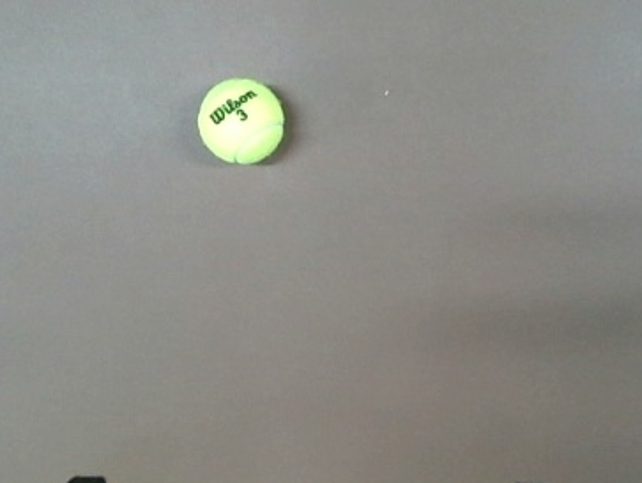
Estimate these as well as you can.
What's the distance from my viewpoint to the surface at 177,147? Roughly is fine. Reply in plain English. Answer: The surface at 177,147 is at a depth of 608 mm.
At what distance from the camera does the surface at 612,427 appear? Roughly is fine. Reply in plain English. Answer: Measured from the camera, the surface at 612,427 is 616 mm away.
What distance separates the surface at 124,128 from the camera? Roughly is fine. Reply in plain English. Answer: The camera sees the surface at 124,128 at a depth of 609 mm.
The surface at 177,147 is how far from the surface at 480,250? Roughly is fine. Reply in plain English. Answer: Going straight from the surface at 480,250 to the surface at 177,147 covers 281 mm.
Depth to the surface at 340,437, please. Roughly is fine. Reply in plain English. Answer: From the lens, the surface at 340,437 is about 634 mm away.
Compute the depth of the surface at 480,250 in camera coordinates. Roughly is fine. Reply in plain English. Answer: The distance from the camera to the surface at 480,250 is 603 mm.
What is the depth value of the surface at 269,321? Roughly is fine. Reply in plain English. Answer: From where the picture was taken, the surface at 269,321 is about 623 mm away.
